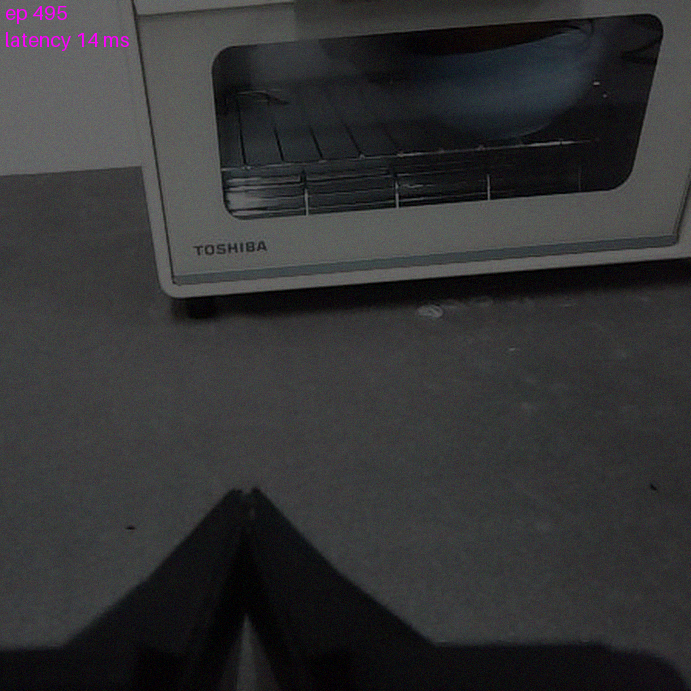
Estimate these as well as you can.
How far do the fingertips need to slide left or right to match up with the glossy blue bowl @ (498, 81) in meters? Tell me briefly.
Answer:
Just about 0.129 metres right.
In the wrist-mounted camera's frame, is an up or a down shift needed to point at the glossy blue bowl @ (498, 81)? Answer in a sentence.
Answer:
Shift up, then it points at the glossy blue bowl @ (498, 81).
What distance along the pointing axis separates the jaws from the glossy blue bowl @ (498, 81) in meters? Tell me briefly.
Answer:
0.270 metres.
